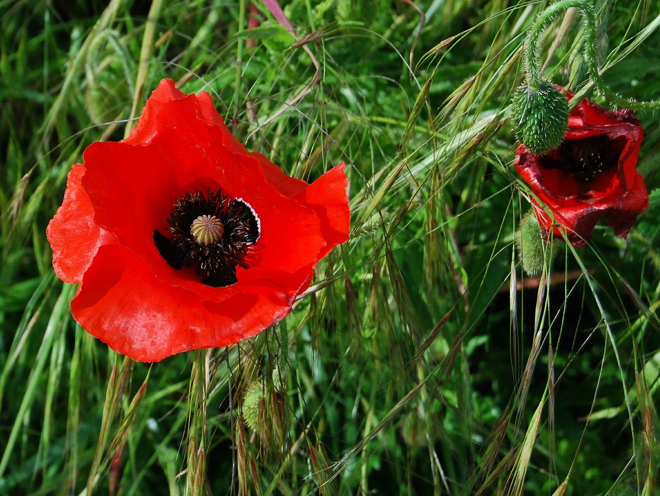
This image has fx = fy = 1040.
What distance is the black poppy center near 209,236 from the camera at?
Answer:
28.0 cm
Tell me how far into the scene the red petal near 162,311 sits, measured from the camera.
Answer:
25.0 cm
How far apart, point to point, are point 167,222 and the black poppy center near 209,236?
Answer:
2.0 cm
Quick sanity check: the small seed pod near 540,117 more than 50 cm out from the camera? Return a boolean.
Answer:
false
